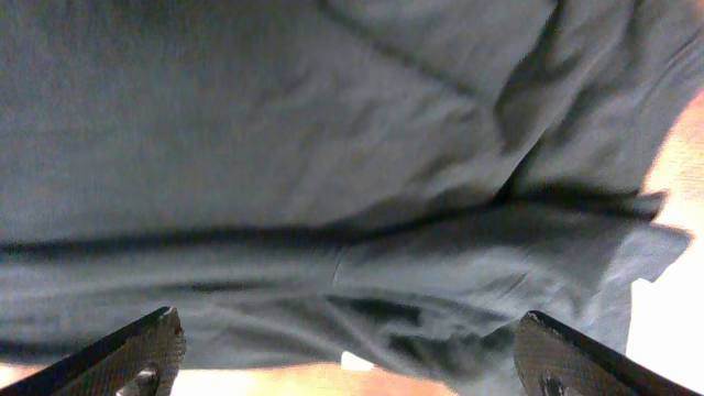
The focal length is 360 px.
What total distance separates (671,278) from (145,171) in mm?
367

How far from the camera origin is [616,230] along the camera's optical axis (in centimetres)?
22.4

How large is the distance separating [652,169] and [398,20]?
7.03 inches

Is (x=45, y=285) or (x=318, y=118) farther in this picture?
(x=45, y=285)

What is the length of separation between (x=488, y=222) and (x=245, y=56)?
0.192m

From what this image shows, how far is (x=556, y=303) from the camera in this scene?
0.242 m

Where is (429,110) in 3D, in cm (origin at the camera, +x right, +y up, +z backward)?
(5.1, 5.4, -22.5)

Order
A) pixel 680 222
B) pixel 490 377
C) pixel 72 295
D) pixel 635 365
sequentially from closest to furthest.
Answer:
pixel 635 365 → pixel 680 222 → pixel 490 377 → pixel 72 295

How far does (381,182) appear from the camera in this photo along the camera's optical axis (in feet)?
0.788

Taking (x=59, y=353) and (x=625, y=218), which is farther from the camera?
(x=59, y=353)

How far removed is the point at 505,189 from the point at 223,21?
21.2cm

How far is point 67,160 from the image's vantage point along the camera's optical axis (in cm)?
26.9

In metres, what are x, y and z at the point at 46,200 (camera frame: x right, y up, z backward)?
(-0.239, -0.003, -0.280)

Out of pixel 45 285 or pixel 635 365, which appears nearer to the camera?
pixel 635 365

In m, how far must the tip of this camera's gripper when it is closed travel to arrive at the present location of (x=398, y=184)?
0.154

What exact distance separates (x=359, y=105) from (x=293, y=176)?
6.6 centimetres

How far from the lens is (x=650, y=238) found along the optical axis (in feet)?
0.735

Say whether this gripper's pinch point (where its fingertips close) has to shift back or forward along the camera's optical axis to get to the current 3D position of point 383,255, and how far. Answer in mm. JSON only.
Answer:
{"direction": "forward", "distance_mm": 157}

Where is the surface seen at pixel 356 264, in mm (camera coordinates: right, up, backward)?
(6, -49, -257)

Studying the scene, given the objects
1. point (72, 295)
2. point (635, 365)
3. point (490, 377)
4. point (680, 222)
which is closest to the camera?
point (635, 365)

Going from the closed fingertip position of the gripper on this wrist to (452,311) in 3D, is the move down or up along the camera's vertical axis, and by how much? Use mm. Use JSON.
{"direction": "down", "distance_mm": 48}

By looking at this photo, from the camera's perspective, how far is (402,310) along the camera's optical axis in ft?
0.857

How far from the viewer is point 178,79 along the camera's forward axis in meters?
0.243

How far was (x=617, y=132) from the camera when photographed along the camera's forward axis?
0.696 feet

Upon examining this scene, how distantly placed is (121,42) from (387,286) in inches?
9.89

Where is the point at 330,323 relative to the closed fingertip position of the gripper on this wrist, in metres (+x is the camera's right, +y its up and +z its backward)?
(-0.014, -0.063, -0.178)

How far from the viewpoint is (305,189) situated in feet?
0.817
